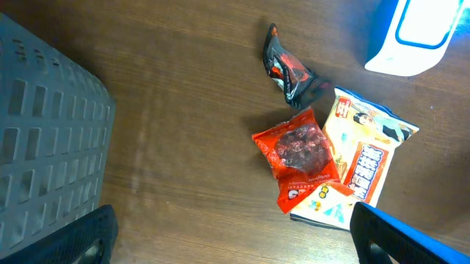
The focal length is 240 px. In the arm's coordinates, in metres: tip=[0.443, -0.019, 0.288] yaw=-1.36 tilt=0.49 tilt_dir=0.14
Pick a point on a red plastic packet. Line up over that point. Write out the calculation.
Red plastic packet: at (292, 144)
Going straight down, the gripper lands at: (228, 158)
Gap right in the picture ≈ 0.095 m
Gap up in the picture ≈ 0.025 m
Picture right, in the arm's axes = (cos(yaw), sin(yaw)) = (cos(-1.36), sin(-1.36)) = (0.209, -0.978)
Picture up, in the arm's axes = (-sin(yaw), cos(yaw)) = (0.978, 0.209)
Move = gap right · picture right + gap up · picture up = 0.095 · (0.209, -0.978) + 0.025 · (0.978, 0.209) = (0.044, -0.088) m
Target = tip + move = (0.443, -0.019) + (0.044, -0.088) = (0.487, -0.107) m
Length of the move = √(0.044² + (-0.088)²) = 0.098 m
Lined up before moving (within 0.02 m)? 0.098 ≥ 0.02, so no
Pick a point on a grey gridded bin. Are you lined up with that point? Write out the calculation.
Grey gridded bin: at (57, 105)
Going straight down, the gripper lands at: (228, 158)
Gap right in the picture ≈ -0.163 m
Gap up in the picture ≈ 0.061 m
Picture right, in the arm's axes = (cos(yaw), sin(yaw)) = (cos(-1.36), sin(-1.36)) = (0.209, -0.978)
Picture up, in the arm's axes = (-sin(yaw), cos(yaw)) = (0.978, 0.209)
Move = gap right · picture right + gap up · picture up = -0.163 · (0.209, -0.978) + 0.061 · (0.978, 0.209) = (0.026, 0.172) m
Target = tip + move = (0.443, -0.019) + (0.026, 0.172) = (0.469, 0.153) m
Length of the move = √(0.026² + 0.172²) = 0.174 m
Lined up (within 0.02 m)? 0.174 ≥ 0.02, so no
